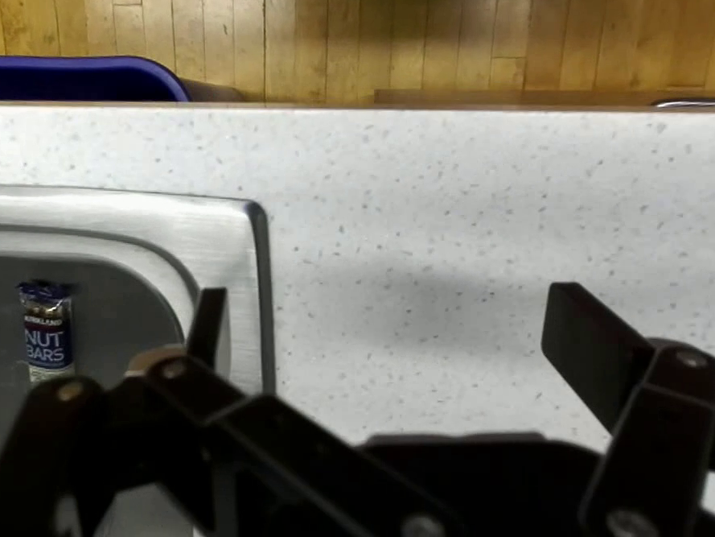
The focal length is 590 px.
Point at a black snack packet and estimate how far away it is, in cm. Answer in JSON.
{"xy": [47, 336], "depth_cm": 46.3}
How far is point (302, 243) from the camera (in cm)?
28.5
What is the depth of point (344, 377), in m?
0.303
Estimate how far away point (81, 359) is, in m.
0.480
